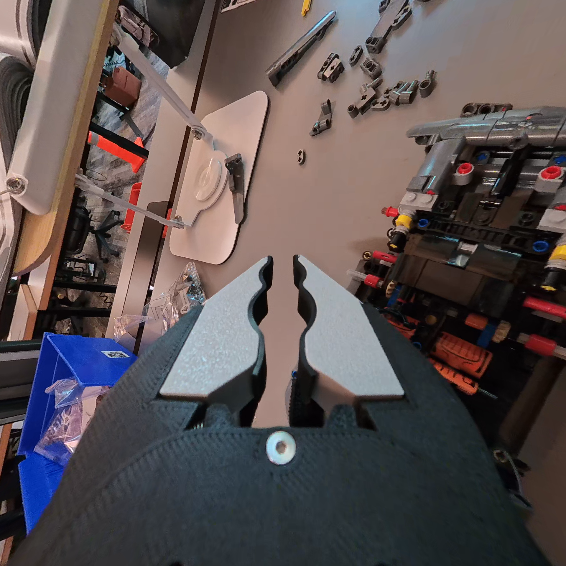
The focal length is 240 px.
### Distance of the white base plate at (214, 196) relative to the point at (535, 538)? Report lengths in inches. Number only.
15.0

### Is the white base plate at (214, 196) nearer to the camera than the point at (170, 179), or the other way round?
white base plate at (214, 196)

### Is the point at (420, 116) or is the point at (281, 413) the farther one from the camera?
point at (281, 413)

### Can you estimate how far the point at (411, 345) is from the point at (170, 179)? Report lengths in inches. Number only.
19.1

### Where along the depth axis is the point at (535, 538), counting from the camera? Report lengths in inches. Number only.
4.5

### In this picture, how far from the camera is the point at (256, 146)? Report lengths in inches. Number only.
11.3

